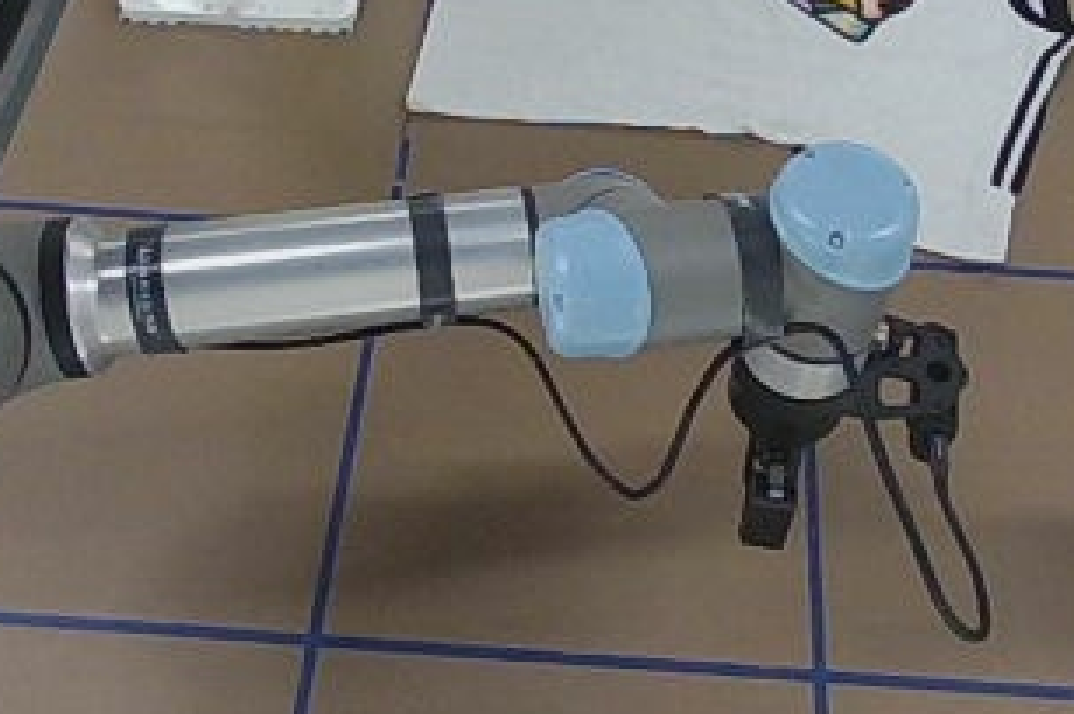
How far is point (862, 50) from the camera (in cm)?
139.3
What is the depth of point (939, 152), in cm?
130.9
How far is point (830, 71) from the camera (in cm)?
137.3
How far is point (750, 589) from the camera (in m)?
1.05
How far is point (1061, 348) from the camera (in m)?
1.18
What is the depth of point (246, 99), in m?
1.35
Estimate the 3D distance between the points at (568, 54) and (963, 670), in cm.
72.2
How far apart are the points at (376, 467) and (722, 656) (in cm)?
33.0
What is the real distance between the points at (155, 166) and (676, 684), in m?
0.72
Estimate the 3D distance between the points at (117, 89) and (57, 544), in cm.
51.4
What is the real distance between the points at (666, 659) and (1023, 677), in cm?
27.8
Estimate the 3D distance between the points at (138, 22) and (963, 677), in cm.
105.2
